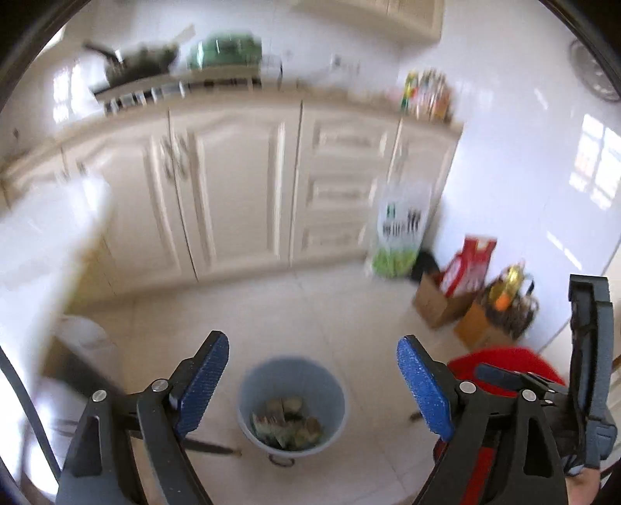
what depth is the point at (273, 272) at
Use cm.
107.5 cm

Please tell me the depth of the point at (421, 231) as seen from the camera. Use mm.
995 mm

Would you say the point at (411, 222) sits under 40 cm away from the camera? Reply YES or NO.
NO

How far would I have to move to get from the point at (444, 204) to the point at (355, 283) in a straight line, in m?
0.602 m

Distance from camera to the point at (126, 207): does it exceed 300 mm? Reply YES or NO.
YES

